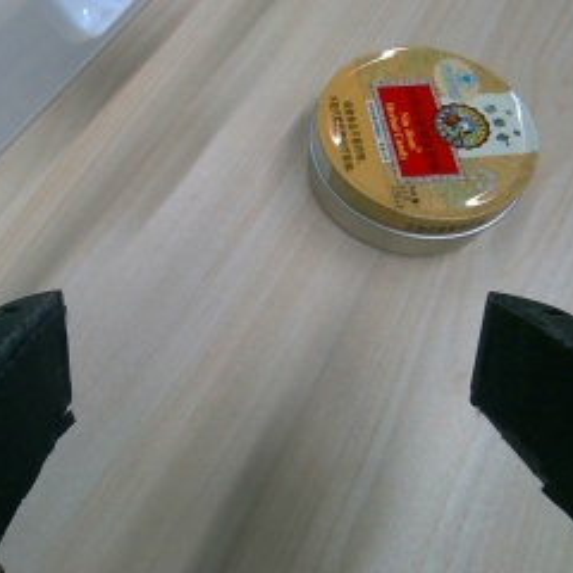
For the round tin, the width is 6.9 cm.
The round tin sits 16.1 cm from the camera.
